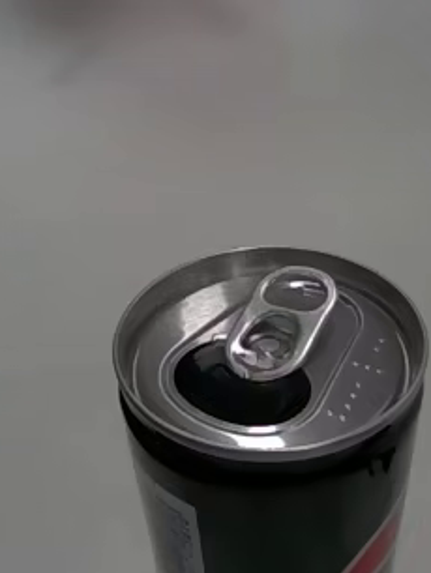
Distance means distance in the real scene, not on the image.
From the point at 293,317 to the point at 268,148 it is 291 mm.
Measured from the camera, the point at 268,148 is 404 mm away.
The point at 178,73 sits 499 mm from the camera.
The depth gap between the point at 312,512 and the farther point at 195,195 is 256 mm.
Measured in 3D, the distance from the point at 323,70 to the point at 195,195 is 177 mm.
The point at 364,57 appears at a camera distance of 504 mm.
